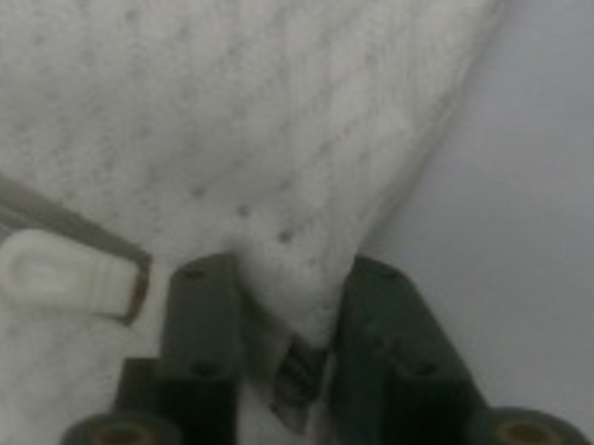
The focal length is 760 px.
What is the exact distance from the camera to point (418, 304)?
3.33 inches

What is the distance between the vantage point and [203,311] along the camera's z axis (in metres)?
0.080

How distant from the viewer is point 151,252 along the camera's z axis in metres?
0.091

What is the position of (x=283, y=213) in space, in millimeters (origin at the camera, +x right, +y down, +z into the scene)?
(-2, -1, 89)

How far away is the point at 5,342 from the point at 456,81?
0.064 m

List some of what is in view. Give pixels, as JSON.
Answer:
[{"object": "white mesh", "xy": [1, 109]}]

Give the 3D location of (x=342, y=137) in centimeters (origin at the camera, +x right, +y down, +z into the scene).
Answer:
(0.5, -0.9, 8.7)

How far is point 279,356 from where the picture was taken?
91 mm

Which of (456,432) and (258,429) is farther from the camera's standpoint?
(258,429)

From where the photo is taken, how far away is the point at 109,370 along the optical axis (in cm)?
9.4

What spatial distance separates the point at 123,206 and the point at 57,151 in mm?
10

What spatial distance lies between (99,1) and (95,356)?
0.043 m

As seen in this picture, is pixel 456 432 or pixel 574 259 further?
pixel 574 259

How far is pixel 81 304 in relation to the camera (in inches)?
3.49

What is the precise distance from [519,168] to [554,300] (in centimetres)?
1.9

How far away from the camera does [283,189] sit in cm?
8.9

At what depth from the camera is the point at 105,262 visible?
0.291 ft
